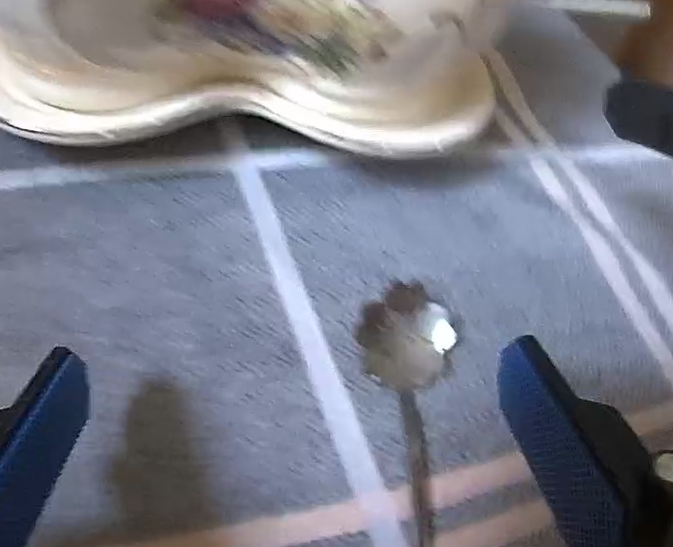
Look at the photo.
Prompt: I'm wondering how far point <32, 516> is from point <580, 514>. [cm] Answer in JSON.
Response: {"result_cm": 8.7}

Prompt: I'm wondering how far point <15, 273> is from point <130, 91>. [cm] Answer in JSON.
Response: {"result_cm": 6.2}

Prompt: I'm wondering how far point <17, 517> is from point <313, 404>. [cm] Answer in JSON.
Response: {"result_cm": 8.1}

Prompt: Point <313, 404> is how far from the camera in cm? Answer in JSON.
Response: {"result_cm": 14.6}

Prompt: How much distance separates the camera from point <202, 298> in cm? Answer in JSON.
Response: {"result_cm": 15.6}

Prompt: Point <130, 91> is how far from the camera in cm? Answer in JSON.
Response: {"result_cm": 15.6}

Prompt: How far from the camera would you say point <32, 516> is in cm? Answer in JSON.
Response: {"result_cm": 8.2}

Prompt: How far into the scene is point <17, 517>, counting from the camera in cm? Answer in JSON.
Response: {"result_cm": 7.7}

